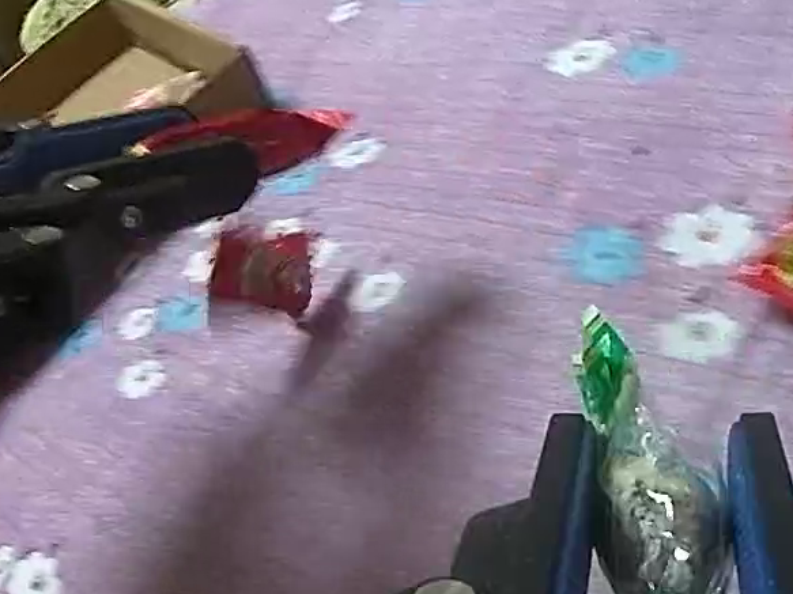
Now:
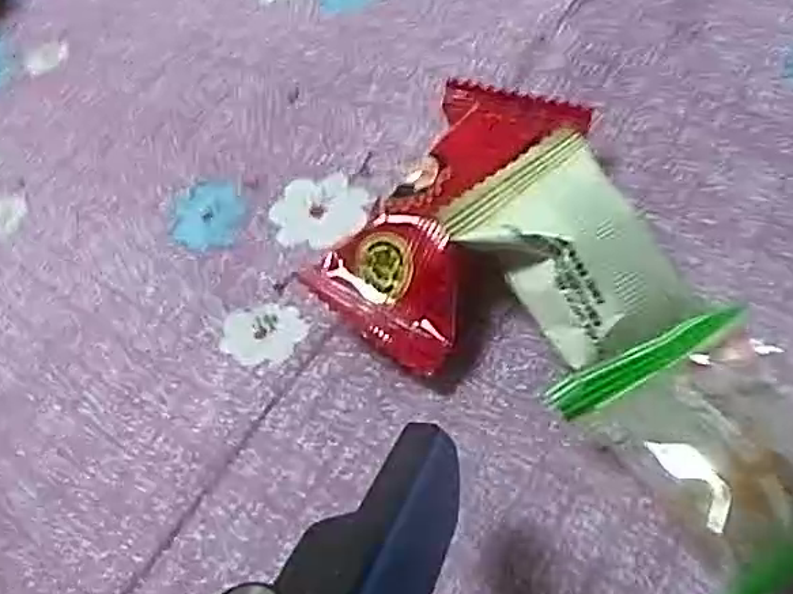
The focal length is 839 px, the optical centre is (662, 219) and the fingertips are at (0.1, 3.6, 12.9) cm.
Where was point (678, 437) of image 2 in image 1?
out of view
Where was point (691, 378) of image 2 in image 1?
out of view
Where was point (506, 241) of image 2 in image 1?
out of view
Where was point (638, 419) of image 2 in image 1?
out of view
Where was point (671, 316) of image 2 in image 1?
out of view
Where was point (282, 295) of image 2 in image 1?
[703, 305]
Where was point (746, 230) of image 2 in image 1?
out of view
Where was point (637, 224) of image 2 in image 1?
out of view
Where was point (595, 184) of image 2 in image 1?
out of view
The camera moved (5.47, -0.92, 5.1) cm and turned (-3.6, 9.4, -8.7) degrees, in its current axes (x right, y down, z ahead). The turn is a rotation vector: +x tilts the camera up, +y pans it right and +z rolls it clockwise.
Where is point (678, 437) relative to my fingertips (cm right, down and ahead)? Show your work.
In image 1: out of view, so can't triangulate
Depth ~ 13.0 cm
Right of the camera = (x - centre x) * depth / focal length = (678 - 662) * 13.0 / 839 = 0.2 cm
Down from the camera = (y - centre y) * depth / focal length = (437 - 219) * 13.0 / 839 = 3.4 cm
From the fingertips = (right, down, depth) - fingertips = (0.2, 3.4, 13.0) - (0.1, 3.6, 12.9) = (0.1, -0.2, 0.1) cm
If I closed now, would that point be between the fingertips? yes
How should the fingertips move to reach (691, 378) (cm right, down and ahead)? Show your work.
In image 1: out of view, so can't triangulate
Depth ~ 14.0 cm
Right of the camera = (x - centre x) * depth / focal length = (691 - 662) * 14.0 / 839 = 0.5 cm
Down from the camera = (y - centre y) * depth / focal length = (378 - 219) * 14.0 / 839 = 2.7 cm
From the fingertips = (right, down, depth) - fingertips = (0.5, 2.7, 14.0) - (0.1, 3.6, 12.9) = (0.4, -0.9, 1.1) cm
If I closed now, would that point be between the fingertips? maybe
